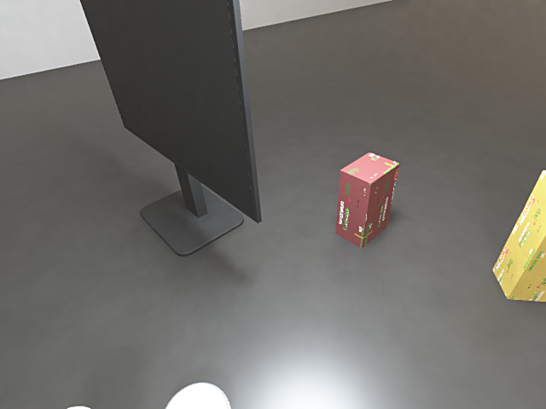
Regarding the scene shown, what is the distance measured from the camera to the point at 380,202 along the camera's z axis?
0.622 m

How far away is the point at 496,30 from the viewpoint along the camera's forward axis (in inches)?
86.17

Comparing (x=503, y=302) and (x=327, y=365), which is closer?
(x=327, y=365)

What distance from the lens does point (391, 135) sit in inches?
41.00

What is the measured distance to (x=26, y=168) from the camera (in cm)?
100.9

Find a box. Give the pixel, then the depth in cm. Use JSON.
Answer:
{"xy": [365, 198], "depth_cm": 58.4}

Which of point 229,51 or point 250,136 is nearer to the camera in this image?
point 229,51

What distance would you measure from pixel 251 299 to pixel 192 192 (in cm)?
26.9

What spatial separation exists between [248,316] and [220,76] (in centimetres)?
37.3

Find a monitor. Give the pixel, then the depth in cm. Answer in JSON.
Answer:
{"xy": [184, 107], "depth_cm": 52.4}

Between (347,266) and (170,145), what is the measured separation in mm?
417

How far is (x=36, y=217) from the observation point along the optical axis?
0.801 m

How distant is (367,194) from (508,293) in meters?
0.279

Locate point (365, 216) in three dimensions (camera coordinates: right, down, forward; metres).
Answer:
(0.170, 0.021, 0.604)

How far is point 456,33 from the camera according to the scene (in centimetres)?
217.6

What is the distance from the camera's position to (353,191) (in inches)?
23.56

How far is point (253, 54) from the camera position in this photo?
202.6 cm

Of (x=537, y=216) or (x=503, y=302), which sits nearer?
(x=537, y=216)

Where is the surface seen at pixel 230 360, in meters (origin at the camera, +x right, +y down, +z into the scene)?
(-0.063, 0.232, 0.486)
